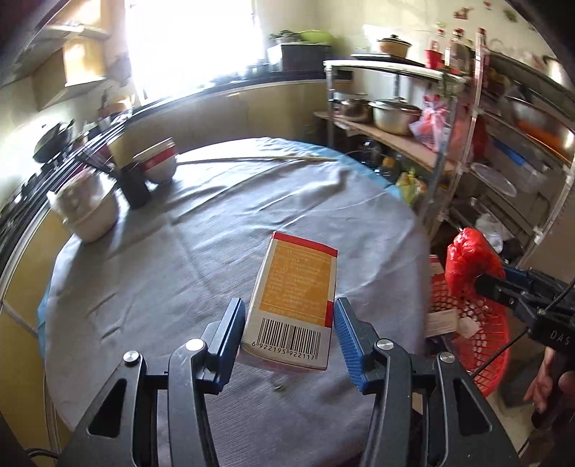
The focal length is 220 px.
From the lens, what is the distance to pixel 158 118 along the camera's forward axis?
1145 millimetres

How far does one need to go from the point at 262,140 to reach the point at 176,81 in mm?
1631

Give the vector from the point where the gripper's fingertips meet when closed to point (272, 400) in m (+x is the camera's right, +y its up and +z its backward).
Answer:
(-0.015, -0.123, -0.056)

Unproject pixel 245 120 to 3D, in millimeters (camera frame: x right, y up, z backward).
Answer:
(-293, 892, -1366)

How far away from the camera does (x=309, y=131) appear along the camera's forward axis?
5.045ft

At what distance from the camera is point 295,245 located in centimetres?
14.1

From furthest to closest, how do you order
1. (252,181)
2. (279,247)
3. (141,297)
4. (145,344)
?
(252,181) → (141,297) → (145,344) → (279,247)

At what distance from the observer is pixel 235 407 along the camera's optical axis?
0.181m

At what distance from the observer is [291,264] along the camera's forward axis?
0.132m

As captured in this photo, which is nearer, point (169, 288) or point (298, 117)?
point (169, 288)

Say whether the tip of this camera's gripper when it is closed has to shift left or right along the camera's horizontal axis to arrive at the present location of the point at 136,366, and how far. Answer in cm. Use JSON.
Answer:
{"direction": "left", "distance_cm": 5.7}

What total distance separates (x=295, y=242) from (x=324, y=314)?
5.0cm

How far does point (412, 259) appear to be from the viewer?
11.30 inches

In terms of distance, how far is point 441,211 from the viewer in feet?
1.931

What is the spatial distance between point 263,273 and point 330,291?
41mm

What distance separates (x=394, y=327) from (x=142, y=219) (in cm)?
52.4

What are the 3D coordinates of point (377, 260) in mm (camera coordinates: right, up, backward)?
(129, -20, -295)

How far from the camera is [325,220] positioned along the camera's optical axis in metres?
0.367

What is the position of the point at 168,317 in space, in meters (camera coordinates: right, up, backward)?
(-0.162, -0.097, -0.259)

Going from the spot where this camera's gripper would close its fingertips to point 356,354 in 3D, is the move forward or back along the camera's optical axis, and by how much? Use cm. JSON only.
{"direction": "back", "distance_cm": 5.5}

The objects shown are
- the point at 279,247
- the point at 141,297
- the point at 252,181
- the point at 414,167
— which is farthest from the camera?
the point at 414,167

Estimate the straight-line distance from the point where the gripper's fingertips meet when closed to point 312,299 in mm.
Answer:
18

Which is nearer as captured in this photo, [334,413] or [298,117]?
[334,413]

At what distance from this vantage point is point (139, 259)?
1.109ft

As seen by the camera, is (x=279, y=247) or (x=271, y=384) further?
(x=271, y=384)

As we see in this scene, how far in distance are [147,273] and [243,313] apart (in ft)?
0.955

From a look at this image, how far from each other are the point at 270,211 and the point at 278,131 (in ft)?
4.430
